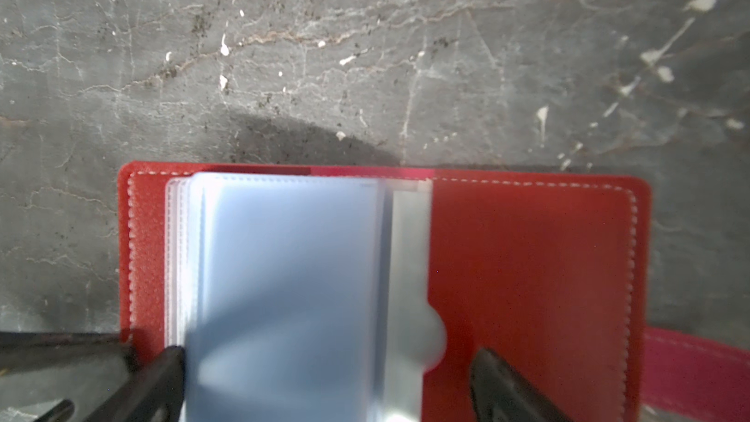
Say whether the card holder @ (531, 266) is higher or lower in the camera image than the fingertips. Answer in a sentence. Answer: The card holder @ (531, 266) is higher in the camera image.
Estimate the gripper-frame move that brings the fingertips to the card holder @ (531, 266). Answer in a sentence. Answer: I'd say 5.8cm right, 2.8cm up and 0.6cm forward.
